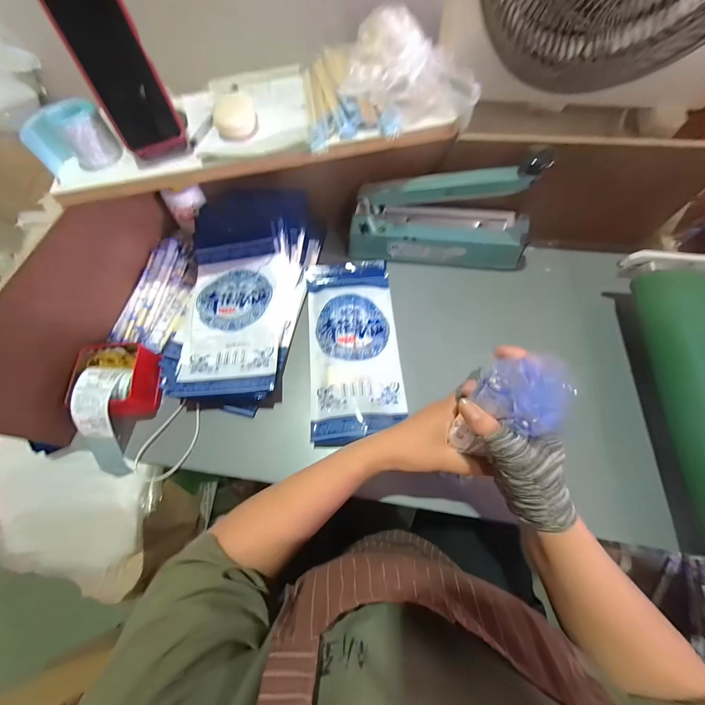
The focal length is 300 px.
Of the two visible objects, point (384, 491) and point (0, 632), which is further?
point (0, 632)

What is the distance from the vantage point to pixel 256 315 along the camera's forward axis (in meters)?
0.49

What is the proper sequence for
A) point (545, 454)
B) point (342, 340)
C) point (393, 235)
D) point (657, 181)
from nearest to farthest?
point (545, 454)
point (342, 340)
point (393, 235)
point (657, 181)

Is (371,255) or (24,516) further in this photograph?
(24,516)

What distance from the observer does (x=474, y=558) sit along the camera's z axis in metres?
0.47

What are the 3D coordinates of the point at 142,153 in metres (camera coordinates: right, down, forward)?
(-0.284, -0.270, 0.405)

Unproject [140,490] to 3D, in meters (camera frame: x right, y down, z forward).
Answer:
(-0.445, 0.289, 0.625)

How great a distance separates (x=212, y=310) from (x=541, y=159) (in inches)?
21.16

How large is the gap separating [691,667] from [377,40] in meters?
0.70

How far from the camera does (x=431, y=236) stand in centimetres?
52.0

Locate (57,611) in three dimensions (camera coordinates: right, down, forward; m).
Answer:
(-0.998, 0.876, 1.011)

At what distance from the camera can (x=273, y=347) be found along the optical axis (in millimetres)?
480

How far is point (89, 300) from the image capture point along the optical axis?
1.637 ft

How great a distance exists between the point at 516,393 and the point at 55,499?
0.93 m

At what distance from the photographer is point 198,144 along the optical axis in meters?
0.41

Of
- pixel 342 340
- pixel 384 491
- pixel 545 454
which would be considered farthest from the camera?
pixel 342 340

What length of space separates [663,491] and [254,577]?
49.8 cm

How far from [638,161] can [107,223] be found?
1003 millimetres

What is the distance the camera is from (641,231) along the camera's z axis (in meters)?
0.65

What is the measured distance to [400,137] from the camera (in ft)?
1.33

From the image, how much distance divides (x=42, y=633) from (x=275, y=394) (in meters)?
1.33

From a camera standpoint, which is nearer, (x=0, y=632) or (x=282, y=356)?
(x=282, y=356)

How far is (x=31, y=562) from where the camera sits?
0.68 meters
